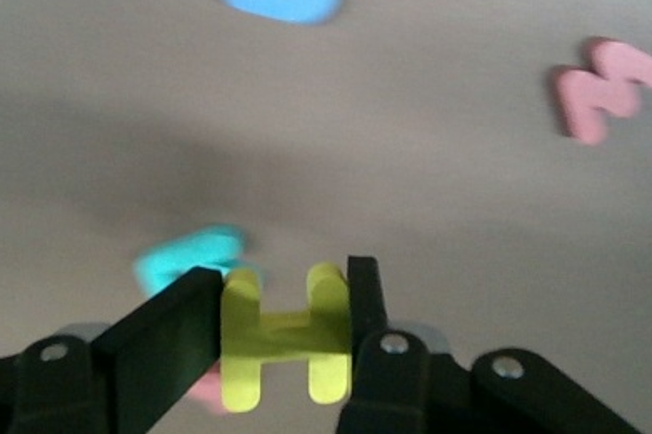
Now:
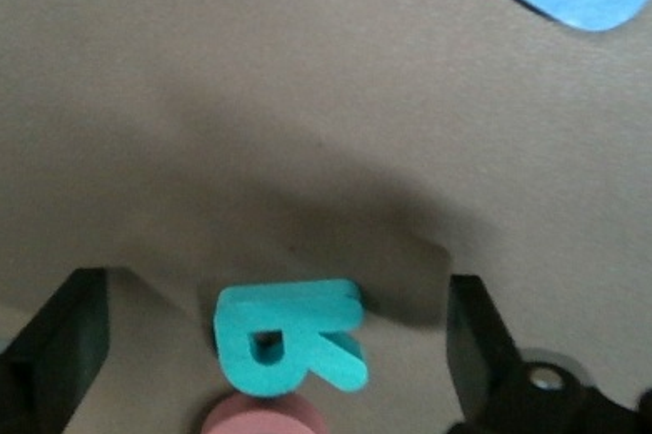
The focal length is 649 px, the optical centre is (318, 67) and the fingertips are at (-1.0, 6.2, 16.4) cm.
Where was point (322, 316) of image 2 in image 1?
[211, 252]
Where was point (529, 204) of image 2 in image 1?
[324, 139]
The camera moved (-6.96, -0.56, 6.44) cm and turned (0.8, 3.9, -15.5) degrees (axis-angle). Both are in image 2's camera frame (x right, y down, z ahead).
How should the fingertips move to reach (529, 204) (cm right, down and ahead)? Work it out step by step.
Same point in image 1: (324, 139)
Lens distortion: small
With the camera's turn undone = (324, 139) rotated by (-0.8, -3.9, 15.5) degrees = (260, 141)
Disparity in x = 260 - 529 = -269 px
Pixels from centre = 260 - 318 = -58 px
Depth = (focal length * move right - pixels from centre * move ahead) / disparity = (649 * (-6.96) - (-58) * 6.44) / (-269) = (-4517.04 - (-373.52)) / (-269) = -4143.52 / (-269) = 15.4 cm
Right of the camera = (x - centre x) * depth / focal length = (529 - 318) * 15.4 / 649 = 5.0 cm
Down from the camera = (y - centre y) * depth / focal length = (204 - 67) * 15.4 / 649 = 3.3 cm
From the fingertips = (right, down, depth) - fingertips = (5.0, 3.3, 15.4) - (-1.0, 6.2, 16.4) = (6.0, -2.9, -1.0) cm
Between the fingers? no
